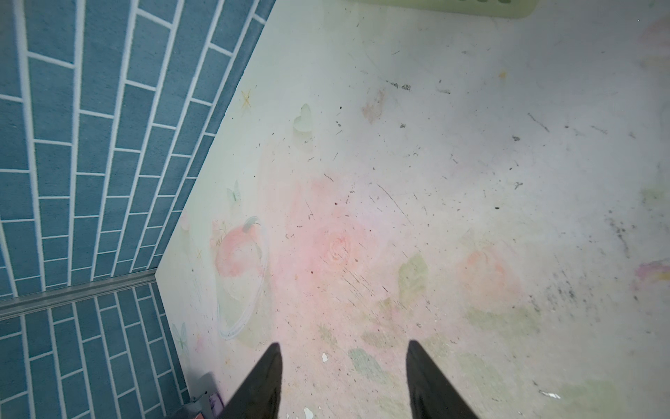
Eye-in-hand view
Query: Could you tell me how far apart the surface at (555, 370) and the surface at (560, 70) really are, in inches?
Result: 7.8 inches
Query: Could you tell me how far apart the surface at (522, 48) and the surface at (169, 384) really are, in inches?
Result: 36.9 inches
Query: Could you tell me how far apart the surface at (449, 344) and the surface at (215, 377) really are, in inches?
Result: 21.0 inches
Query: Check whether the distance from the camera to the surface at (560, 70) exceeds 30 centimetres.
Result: no
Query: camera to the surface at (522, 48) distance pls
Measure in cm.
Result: 17.0 centimetres
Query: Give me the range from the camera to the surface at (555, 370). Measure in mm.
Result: 172 millimetres
